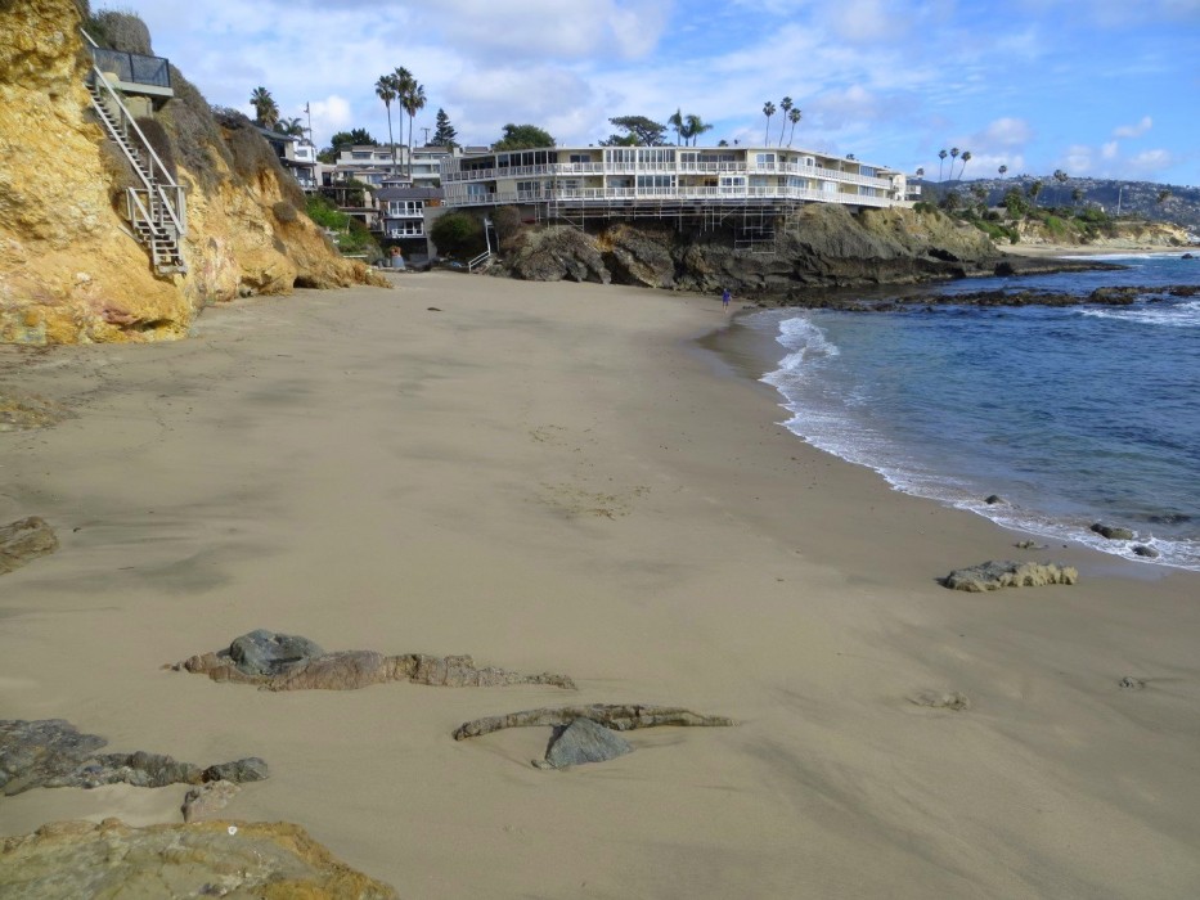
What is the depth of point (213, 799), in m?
3.447
